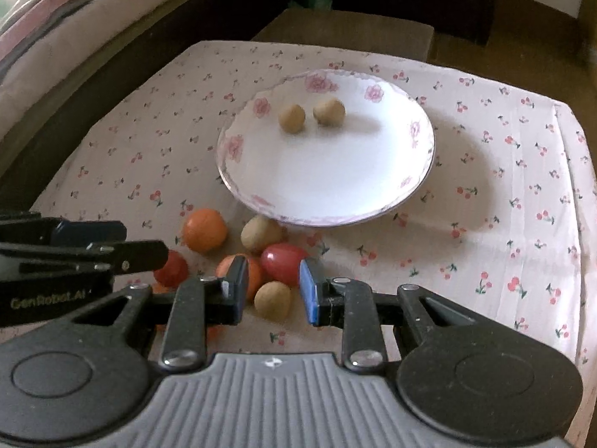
<question>Estimate the small brown fruit's real width, not how big it looks in the image. Answer in cm.</question>
<answer>2.6</answer>
<question>Say the depth of the small brown fruit. Answer in cm.</question>
<answer>19.6</answer>
<question>distance between the small brown fruit @ column 273, row 299 and the flowered plate @ column 397, row 188 in cm?</question>
<answer>12.2</answer>
